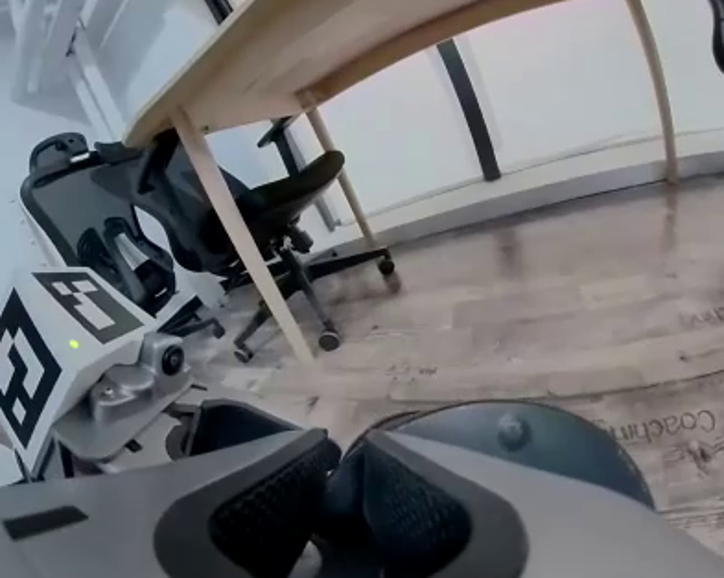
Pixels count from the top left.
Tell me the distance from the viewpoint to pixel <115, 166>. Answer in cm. about 81.9 cm
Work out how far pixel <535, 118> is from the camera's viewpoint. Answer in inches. about 40.2 in
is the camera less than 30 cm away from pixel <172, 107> no
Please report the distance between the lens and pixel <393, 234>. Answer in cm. about 122.1 cm
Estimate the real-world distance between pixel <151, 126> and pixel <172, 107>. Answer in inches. about 2.4 in
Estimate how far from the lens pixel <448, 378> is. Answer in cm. about 52.9 cm
